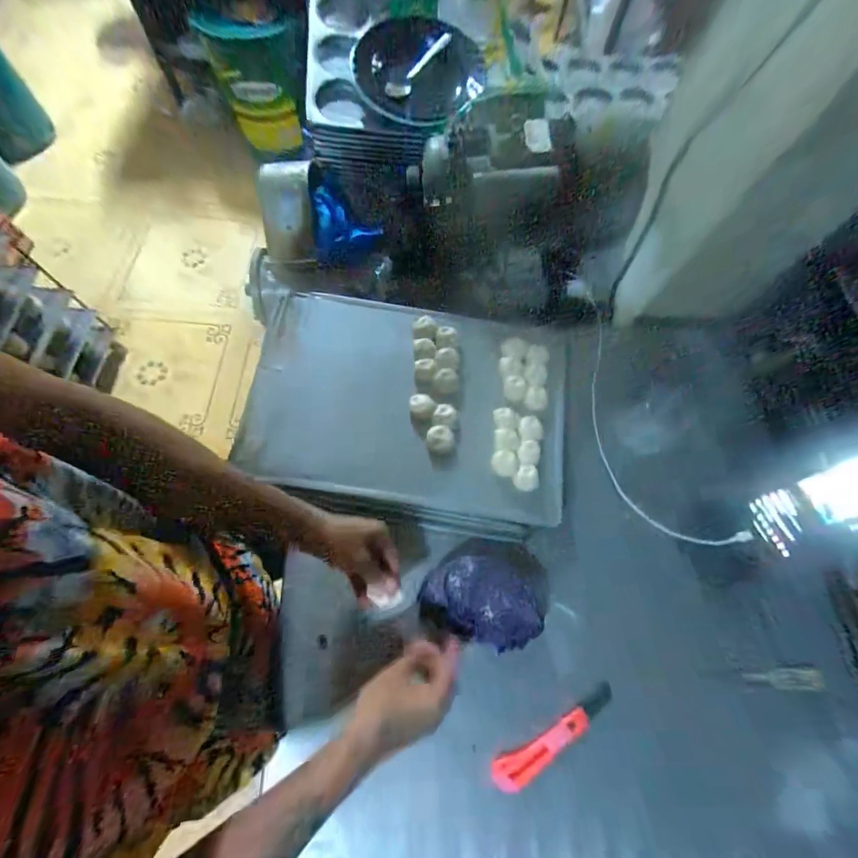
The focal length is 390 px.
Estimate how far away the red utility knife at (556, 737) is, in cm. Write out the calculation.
Opposite edges: (492, 781), (611, 698)
Real span across the view ≈ 18.3 cm
Span in pixels = √((611 - 492)² + (781 - 698)²) = 145 px
Depth = focal length × real span / span in pixels = 390 × 18.3 / 145 = 49.2 cm
